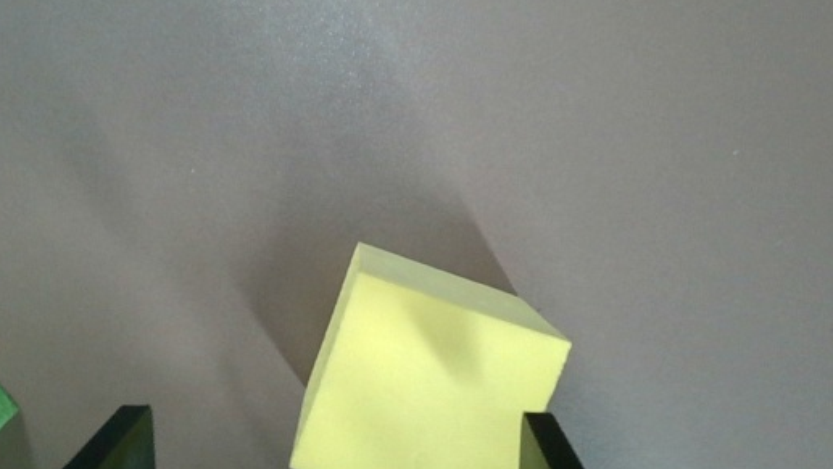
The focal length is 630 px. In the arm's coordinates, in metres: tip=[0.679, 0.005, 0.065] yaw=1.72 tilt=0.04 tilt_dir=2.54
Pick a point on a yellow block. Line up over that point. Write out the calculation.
Yellow block: pixel (429, 402)
Where the gripper would land: (339, 427)
Gap right in the picture ~ 0.026 m
Gap up in the picture ~ 0.006 m
Picture right, in the arm's axes = (cos(yaw), sin(yaw)) = (cos(1.72), sin(1.72)) = (-0.149, 0.989)
Picture up, in the arm's axes = (-sin(yaw), cos(yaw)) = (-0.989, -0.149)
Move = gap right * picture right + gap up * picture up = 0.026 * (-0.149, 0.989) + 0.006 * (-0.989, -0.149) = (-0.010, 0.025) m
Goal = tip + move = (0.679, 0.005) + (-0.010, 0.025) = (0.669, 0.030) m
Distance to move = sqrt((-0.010)**2 + 0.025**2) = 0.027 m
Already lined up (within 0.02 m)? 0.027 >= 0.02, so no
